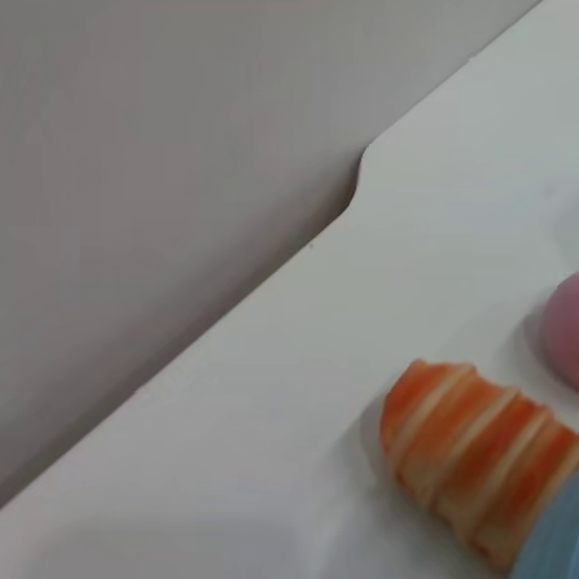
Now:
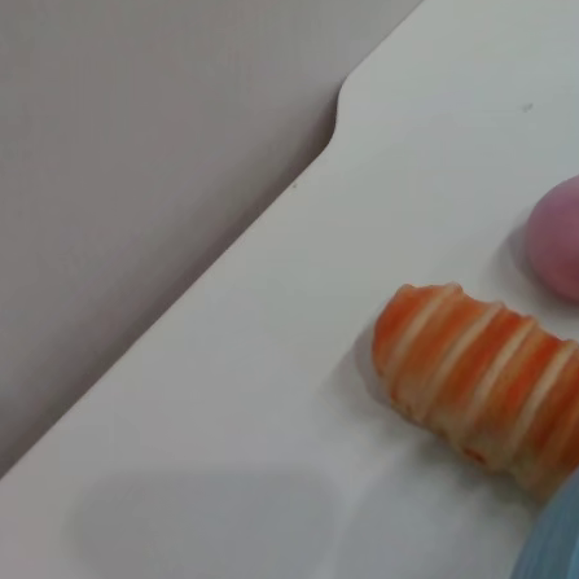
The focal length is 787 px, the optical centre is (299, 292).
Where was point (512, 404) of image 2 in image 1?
[524, 498]
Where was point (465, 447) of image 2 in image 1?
[471, 539]
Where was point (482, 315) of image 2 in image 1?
[497, 399]
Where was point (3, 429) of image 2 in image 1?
out of view
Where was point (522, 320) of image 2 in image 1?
[537, 409]
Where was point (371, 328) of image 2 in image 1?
[378, 401]
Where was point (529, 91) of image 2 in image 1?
[550, 175]
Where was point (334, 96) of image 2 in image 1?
[357, 160]
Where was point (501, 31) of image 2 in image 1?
[526, 114]
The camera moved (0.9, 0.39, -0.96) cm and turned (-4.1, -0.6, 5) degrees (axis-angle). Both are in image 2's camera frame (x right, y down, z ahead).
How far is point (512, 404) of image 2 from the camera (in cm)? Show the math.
In image 1: (524, 498)
Lens distortion: small
With the camera's turn undone = (524, 498) rotated by (4.1, 0.6, -5) degrees = (544, 419)
Shift in x = 544 − 512 = 32 px
Pixels from centre = 544 − 299 = 245 px
Depth = (focal length × move right − pixels from centre × move ahead) ÷ shift = (787 × 0.9 − 245 × (-0.96)) ÷ 32 = (708.3 − (-235.2)) ÷ 32 = 943.5 ÷ 32 = 29.5 cm
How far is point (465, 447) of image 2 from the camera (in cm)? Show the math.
In image 1: (471, 539)
Lens distortion: small
With the camera's turn undone = (471, 539) rotated by (4.1, 0.6, -5) degrees = (494, 463)
Shift in x = 494 − 465 = 29 px
Pixels from centre = 494 − 299 = 195 px
Depth = (focal length × move right − pixels from centre × move ahead) ÷ shift = (787 × 0.9 − 195 × (-0.96)) ÷ 29 = (708.3 − (-187.2)) ÷ 29 = 895.5 ÷ 29 = 30.9 cm
